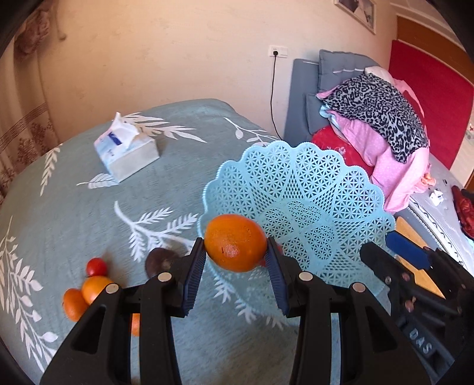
The large orange at 234,241, compared to the dark fruit at 160,258, appears on the right side in the image.
Horizontally in the image, the red tomato at 96,266 is, relative to the large orange at 234,241, to the left.
For the basket at 320,206 to get to the red tomato at 96,266, it must be dragged across the image to the left.
the depth move for the dark fruit at 160,258 to reach the large orange at 234,241, relative to the camera, is closer
